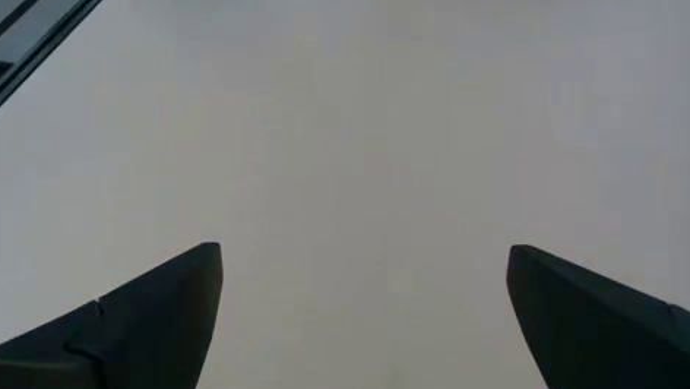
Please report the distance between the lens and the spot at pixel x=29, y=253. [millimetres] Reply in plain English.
About 233 millimeters.
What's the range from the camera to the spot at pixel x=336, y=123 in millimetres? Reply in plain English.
Roughly 281 millimeters from the viewpoint.
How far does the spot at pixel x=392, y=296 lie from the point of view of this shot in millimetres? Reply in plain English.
Estimated at 210 millimeters.
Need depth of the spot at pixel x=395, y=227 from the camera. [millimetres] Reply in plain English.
Maybe 233 millimeters.
